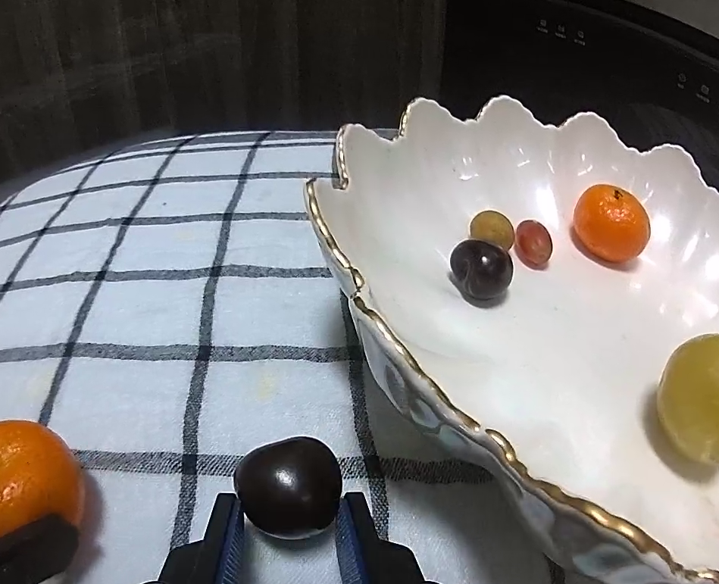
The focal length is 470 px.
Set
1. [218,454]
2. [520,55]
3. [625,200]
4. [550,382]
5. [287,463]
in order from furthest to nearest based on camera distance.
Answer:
[520,55], [625,200], [550,382], [218,454], [287,463]

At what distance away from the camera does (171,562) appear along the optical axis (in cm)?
7.8

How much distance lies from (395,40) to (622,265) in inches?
21.62

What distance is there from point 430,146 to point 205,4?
0.420 m

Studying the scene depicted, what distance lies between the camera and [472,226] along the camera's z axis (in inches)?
9.01

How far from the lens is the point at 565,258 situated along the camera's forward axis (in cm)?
24.0

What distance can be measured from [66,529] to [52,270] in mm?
167

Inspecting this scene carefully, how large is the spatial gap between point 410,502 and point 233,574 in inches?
2.50

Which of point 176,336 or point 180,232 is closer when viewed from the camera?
point 176,336

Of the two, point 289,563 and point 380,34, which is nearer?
point 289,563

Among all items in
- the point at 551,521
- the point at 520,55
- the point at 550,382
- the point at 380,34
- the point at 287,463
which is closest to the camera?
the point at 551,521

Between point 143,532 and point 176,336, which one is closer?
point 143,532

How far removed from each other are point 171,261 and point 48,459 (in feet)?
0.445

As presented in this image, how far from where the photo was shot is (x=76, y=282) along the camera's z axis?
20.5cm

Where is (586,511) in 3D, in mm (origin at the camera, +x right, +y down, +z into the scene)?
(39, 34, 65)

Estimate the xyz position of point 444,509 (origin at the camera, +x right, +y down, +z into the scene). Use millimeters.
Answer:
(28, 66, 133)

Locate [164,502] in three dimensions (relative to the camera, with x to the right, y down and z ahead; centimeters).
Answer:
(-6.0, 6.5, 12.5)

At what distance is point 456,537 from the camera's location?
12.6cm

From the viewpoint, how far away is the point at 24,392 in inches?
5.89

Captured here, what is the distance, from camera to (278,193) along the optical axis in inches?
11.04

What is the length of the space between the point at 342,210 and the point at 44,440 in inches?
4.64

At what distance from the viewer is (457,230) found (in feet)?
0.762

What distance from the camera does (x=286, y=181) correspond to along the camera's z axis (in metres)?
0.293
